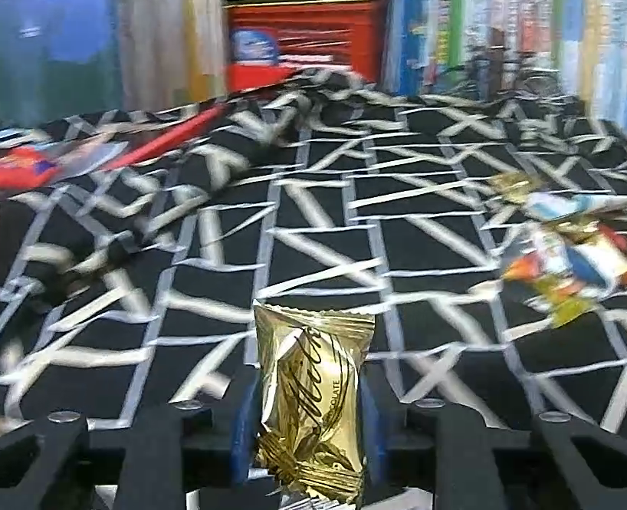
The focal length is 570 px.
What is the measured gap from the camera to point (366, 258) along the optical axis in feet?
1.371

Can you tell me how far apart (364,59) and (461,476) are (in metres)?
0.681

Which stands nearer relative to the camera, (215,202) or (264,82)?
(215,202)

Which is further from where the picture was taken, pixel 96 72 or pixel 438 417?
pixel 96 72

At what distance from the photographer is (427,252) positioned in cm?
41.8

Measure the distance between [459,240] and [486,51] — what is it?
35.0 cm

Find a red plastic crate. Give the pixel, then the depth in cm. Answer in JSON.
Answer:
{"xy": [306, 31], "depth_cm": 70.9}

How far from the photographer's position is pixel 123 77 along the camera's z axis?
540 millimetres

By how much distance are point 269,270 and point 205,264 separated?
48 mm

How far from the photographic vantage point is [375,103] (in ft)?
2.110

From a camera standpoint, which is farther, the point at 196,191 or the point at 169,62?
the point at 169,62

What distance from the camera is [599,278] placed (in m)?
0.323

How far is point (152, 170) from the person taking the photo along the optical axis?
0.484 meters

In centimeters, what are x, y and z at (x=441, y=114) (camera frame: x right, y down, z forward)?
(14.6, -15.9, 62.6)

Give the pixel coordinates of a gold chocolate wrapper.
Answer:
(313, 403)

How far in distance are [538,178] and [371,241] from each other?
7.94 inches

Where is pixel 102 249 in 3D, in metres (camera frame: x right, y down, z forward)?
(-0.157, -0.004, 0.407)

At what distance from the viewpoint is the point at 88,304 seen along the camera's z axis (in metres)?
0.379

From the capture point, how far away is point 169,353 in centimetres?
34.1
